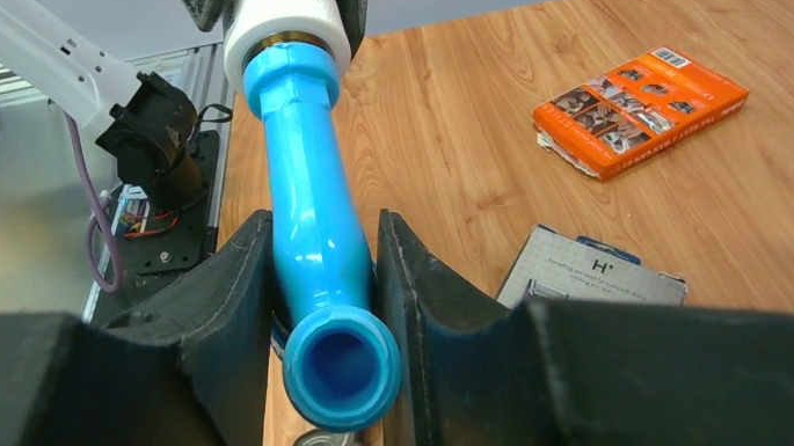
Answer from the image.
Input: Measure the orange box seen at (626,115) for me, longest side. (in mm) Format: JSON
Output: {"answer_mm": 182}
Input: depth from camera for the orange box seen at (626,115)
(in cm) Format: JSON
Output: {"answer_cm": 49.1}
